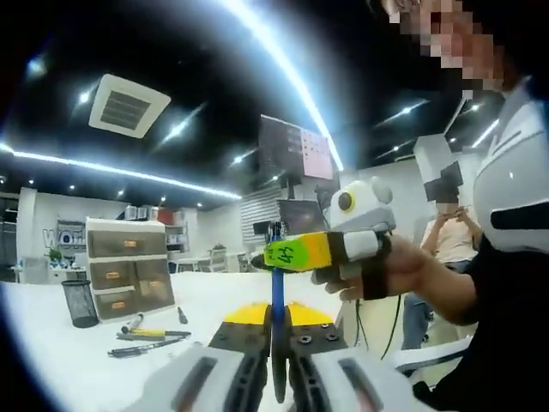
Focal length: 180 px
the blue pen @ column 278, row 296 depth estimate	0.11 metres
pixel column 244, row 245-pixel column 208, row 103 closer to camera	pixel column 208, row 103
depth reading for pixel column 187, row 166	3.53 metres
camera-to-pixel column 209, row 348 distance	0.06 metres
